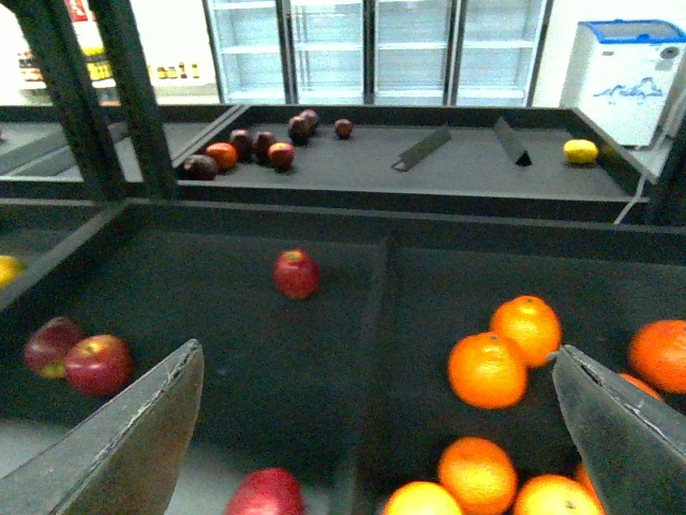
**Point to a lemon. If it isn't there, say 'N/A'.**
(x=579, y=151)

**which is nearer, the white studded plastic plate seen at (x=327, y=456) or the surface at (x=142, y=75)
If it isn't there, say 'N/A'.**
N/A

